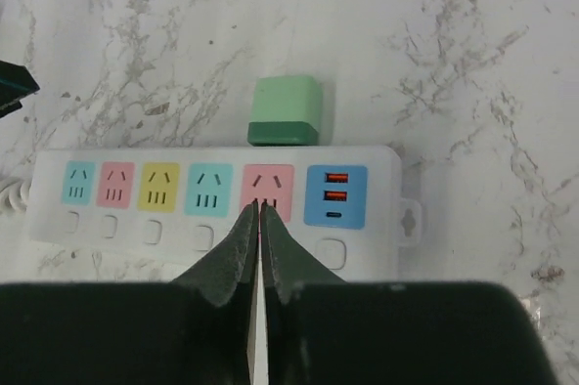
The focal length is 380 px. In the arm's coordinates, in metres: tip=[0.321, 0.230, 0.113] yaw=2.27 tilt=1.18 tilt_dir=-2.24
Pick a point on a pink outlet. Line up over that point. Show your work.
Pink outlet: at (281, 185)
Going straight down, the gripper lands at: (316, 228)
Error right in the picture ≈ -0.021 m
Error up in the picture ≈ 0.027 m
Picture right, in the arm's axes = (cos(yaw), sin(yaw)) = (cos(2.27), sin(2.27)) = (-0.644, 0.765)
Picture up, in the arm's axes = (-sin(yaw), cos(yaw)) = (-0.765, -0.644)
Move = error right · picture right + error up · picture up = -0.021 · (-0.644, 0.765) + 0.027 · (-0.765, -0.644) = (-0.007, -0.033) m
Goal = tip + move = (0.321, 0.230) + (-0.007, -0.033) = (0.314, 0.197) m
Distance to move = √((-0.007)² + (-0.033)²) = 0.034 m
Lined up before the move (within 0.02 m)? 0.034 ≥ 0.02, so no
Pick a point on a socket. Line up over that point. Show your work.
Socket: at (163, 224)
Going straight down, the gripper lands at: (316, 228)
Error right in the picture ≈ -0.107 m
Error up in the picture ≈ 0.009 m
Picture right, in the arm's axes = (cos(yaw), sin(yaw)) = (cos(2.27), sin(2.27)) = (-0.644, 0.765)
Picture up, in the arm's axes = (-sin(yaw), cos(yaw)) = (-0.765, -0.644)
Move = error right · picture right + error up · picture up = -0.107 · (-0.644, 0.765) + 0.009 · (-0.765, -0.644) = (0.062, -0.088) m
Goal = tip + move = (0.321, 0.230) + (0.062, -0.088) = (0.383, 0.142) m
Distance to move = √(0.062² + (-0.088)²) = 0.108 m
Lined up before the move (within 0.02 m)? 0.108 ≥ 0.02, so no
